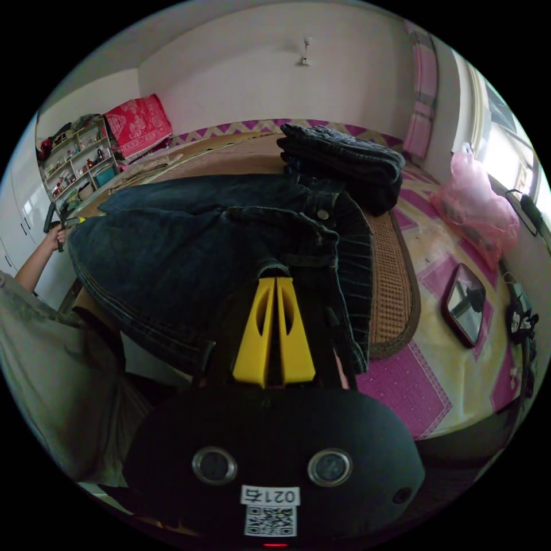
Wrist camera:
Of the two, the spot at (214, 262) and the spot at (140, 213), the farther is the spot at (140, 213).
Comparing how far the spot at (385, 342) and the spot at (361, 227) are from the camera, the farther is the spot at (361, 227).
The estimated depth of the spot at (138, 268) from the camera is twenty-two centimetres.
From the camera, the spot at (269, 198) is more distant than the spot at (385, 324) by sixteen centimetres.
